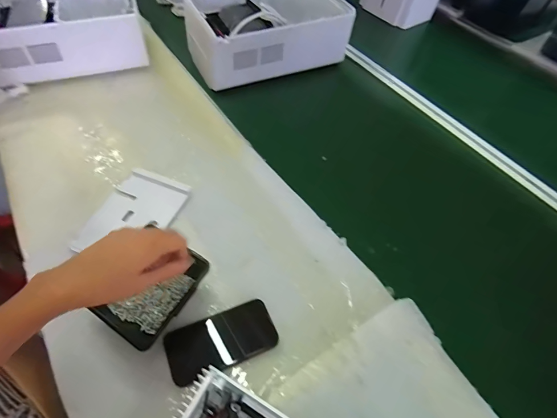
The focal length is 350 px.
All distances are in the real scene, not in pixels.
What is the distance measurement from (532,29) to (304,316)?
133.2cm

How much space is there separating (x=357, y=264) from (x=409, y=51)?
1.003m

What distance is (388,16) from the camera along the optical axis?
1.172m

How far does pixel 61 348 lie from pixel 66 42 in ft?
2.162

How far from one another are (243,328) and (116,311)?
0.595 feet

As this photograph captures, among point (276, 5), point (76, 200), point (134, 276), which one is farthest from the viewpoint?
point (276, 5)

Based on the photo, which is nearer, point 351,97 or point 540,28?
point 351,97

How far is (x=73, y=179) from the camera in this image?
63.6cm

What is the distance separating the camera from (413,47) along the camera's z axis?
49.89 inches

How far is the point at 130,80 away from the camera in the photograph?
0.811 m

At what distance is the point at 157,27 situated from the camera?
1.174 meters

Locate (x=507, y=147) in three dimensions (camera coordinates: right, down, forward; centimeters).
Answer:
(75.5, -20.3, 122.8)

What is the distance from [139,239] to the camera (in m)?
0.378

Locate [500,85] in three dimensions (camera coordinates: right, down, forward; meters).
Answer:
(0.706, -0.393, 1.184)

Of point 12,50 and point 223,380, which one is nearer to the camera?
point 223,380

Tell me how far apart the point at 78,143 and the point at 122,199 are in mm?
184

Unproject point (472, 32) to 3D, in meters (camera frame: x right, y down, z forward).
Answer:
(0.618, -0.566, 1.182)

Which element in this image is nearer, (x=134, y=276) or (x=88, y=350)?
(x=134, y=276)

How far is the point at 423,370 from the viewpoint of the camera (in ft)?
1.575

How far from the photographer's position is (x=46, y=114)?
0.746m

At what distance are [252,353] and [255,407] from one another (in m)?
0.138

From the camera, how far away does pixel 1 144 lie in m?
0.698

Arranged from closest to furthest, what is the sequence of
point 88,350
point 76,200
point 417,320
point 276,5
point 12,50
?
point 88,350, point 417,320, point 76,200, point 12,50, point 276,5
